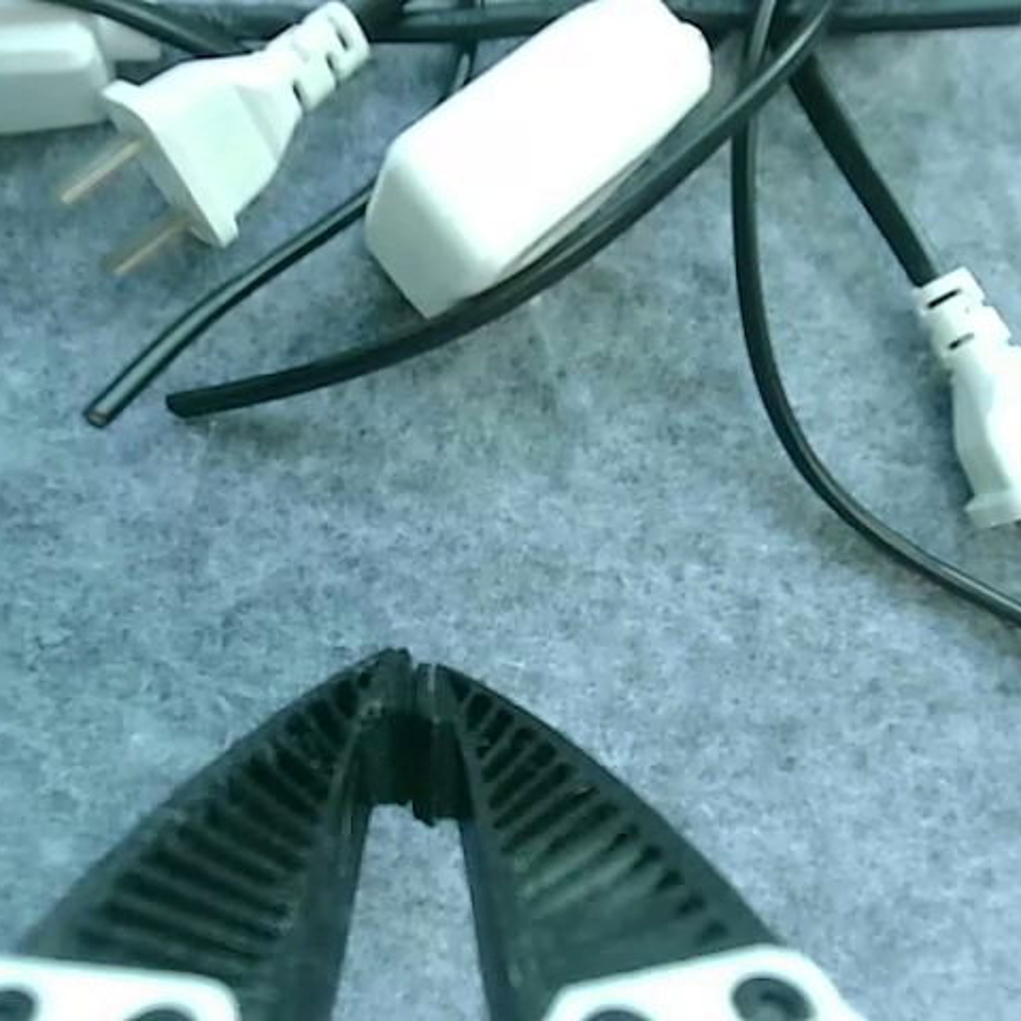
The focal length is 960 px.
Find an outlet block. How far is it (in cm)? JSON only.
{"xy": [539, 139], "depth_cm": 12.5}
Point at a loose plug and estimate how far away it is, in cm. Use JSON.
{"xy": [220, 128], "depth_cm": 14.2}
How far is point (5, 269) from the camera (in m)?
0.15
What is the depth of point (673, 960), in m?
0.08
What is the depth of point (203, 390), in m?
0.14
